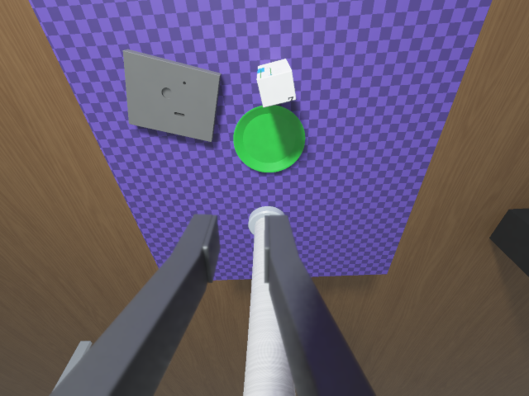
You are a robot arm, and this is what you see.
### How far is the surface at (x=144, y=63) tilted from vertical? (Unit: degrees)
roughly 90°

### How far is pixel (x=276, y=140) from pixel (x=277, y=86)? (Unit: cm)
roughly 15.6 cm

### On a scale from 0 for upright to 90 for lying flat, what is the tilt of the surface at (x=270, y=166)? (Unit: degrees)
roughly 67°

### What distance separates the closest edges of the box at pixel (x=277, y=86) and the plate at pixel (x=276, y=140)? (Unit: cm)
roughly 2.3 cm

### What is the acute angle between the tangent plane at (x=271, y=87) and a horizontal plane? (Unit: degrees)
roughly 0°

